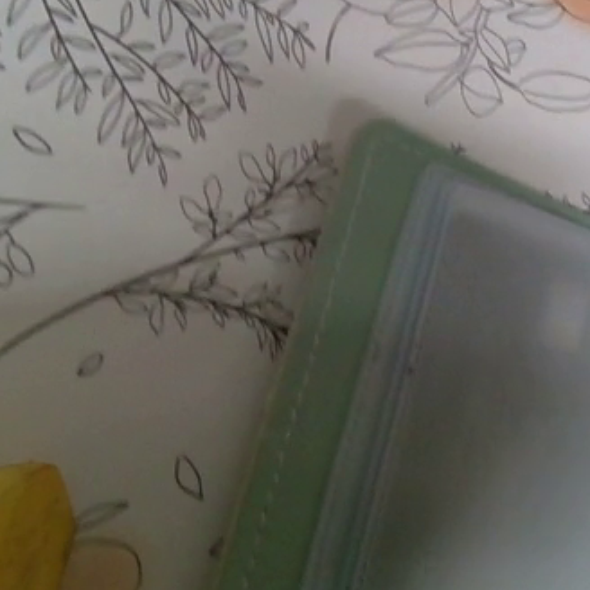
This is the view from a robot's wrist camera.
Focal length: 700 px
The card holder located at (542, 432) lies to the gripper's right.
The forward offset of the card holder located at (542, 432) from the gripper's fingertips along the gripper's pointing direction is 22 millimetres.
